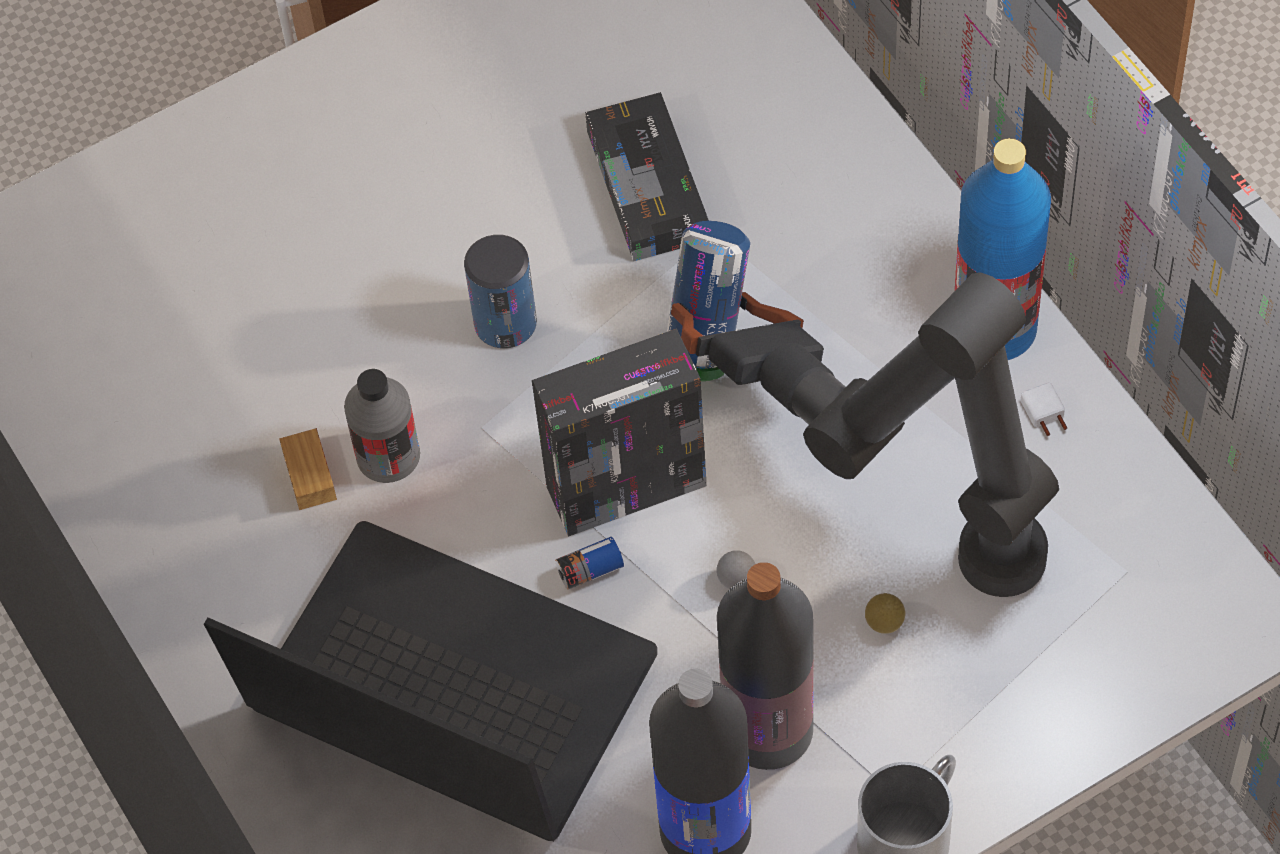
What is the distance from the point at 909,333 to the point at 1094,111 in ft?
1.00

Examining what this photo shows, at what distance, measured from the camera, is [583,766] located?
319.2cm

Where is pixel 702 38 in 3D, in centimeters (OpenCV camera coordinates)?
(6.9, -42.7, 364.8)

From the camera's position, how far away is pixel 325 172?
357.9cm

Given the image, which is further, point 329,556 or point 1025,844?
point 1025,844

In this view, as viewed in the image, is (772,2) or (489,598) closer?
(489,598)

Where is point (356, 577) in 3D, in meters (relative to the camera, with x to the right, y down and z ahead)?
(-0.283, 0.150, 3.309)

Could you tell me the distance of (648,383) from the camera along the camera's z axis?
3.18 metres

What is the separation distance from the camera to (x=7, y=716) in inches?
159.83

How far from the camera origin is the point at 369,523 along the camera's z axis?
3.34 m

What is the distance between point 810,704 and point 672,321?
1.486 ft

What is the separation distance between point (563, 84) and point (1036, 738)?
92.4 centimetres

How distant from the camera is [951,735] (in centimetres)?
320.3

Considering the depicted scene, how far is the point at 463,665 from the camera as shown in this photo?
325.3cm

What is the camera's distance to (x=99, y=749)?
3761 mm

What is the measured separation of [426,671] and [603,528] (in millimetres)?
237

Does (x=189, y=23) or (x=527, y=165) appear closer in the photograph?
(x=527, y=165)
